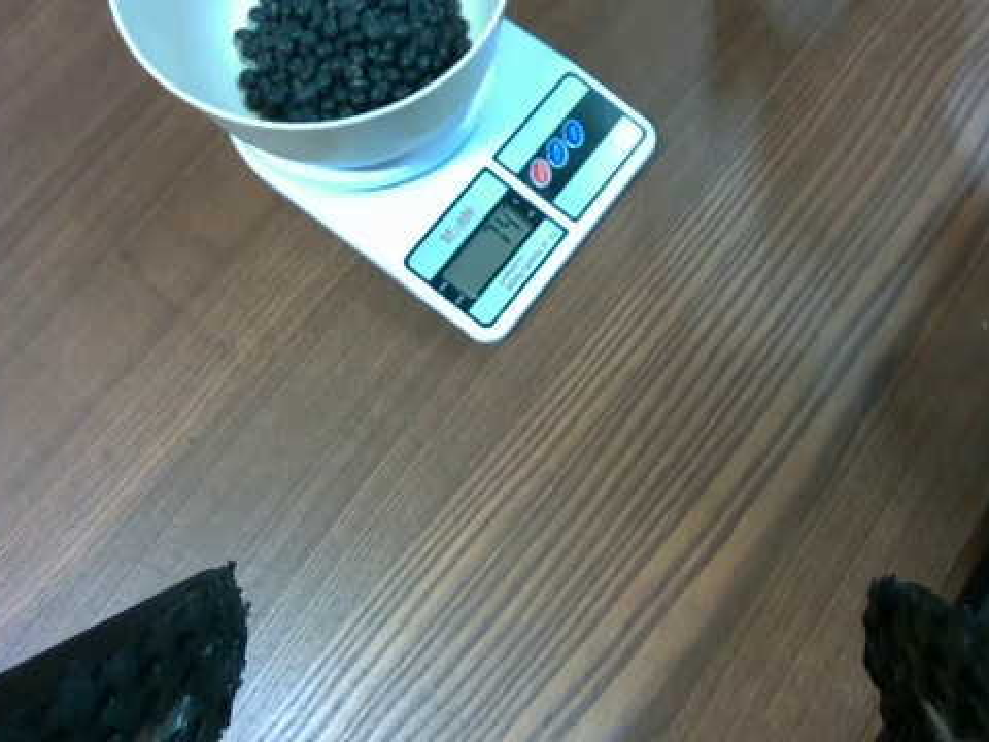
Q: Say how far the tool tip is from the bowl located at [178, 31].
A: 0.327 metres.
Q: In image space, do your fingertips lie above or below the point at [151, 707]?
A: Above.
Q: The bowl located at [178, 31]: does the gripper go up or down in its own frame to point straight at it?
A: Up.
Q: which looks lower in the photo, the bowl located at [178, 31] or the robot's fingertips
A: The robot's fingertips.
